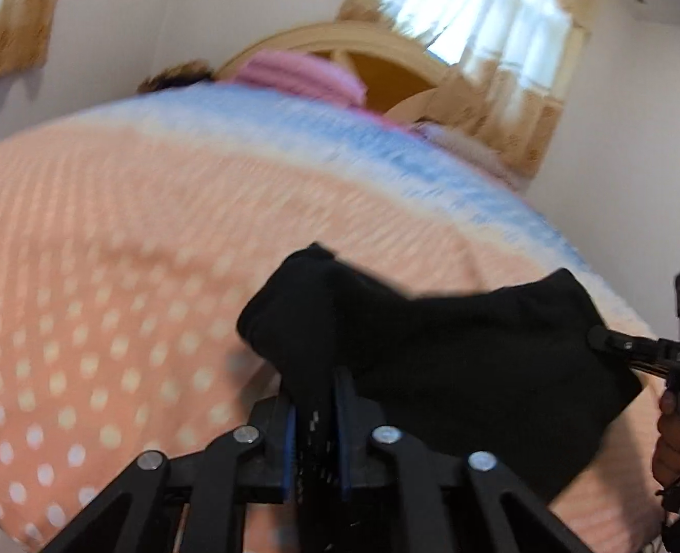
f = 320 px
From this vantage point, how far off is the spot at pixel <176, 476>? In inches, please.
It's 2.3 in away.
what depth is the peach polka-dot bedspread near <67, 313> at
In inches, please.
That's 4.7 in.
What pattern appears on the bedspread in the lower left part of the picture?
Pale polka dots
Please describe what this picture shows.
A black gripper holds a piece of black fabric above a bed in a bedroom, while another gripping device holds the fabric's right side.
